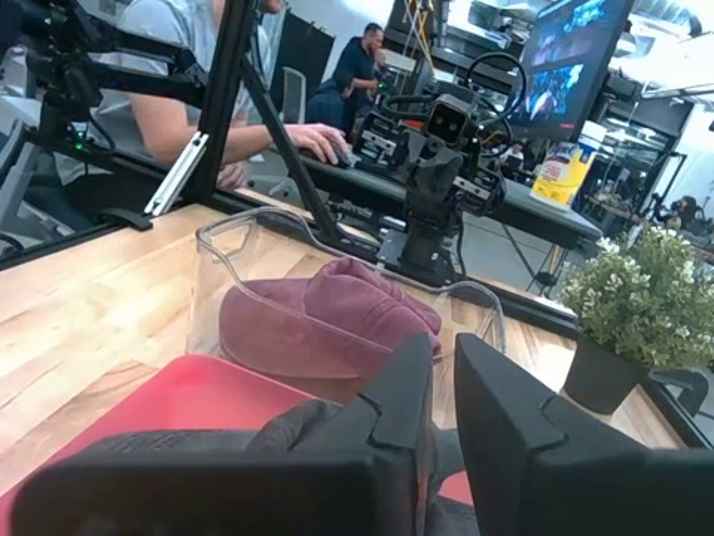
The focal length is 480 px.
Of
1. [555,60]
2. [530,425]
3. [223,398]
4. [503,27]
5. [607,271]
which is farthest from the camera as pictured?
[503,27]

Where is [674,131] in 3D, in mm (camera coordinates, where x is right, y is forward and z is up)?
(3195, 4512, 1373)

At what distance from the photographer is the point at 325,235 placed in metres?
0.785

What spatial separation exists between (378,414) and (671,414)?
68.2 centimetres

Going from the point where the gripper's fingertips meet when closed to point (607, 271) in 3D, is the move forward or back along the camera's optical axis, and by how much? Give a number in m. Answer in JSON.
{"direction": "forward", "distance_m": 0.380}

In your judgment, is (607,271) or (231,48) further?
(231,48)

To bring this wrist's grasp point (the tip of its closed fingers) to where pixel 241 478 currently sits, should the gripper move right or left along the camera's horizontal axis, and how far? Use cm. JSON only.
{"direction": "left", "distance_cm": 2.9}

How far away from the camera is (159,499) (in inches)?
1.39

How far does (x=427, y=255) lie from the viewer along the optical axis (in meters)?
0.754

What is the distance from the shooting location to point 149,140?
35.19 inches

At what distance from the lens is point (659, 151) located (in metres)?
4.567

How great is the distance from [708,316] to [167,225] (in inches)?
26.30

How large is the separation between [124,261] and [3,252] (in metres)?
0.104

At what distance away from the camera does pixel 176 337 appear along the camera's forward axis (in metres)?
0.445

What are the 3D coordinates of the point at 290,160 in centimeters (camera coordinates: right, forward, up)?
(-10.1, 76.6, 16.9)

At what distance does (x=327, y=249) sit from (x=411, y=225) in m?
0.137

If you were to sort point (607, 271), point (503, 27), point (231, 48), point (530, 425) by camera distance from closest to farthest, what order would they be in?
point (530, 425) < point (607, 271) < point (231, 48) < point (503, 27)

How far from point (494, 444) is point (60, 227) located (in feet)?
2.117

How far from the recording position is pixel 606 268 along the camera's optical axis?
490 mm

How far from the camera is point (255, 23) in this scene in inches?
28.66

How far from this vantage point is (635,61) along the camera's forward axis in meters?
4.521

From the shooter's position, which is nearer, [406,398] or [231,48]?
[406,398]

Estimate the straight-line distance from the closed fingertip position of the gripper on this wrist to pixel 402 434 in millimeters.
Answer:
49

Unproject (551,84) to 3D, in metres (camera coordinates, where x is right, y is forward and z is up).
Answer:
(0.468, 1.113, 0.443)

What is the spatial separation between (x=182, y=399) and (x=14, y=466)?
96 mm

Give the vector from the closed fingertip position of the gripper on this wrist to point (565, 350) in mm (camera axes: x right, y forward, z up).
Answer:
(302, 605, -109)
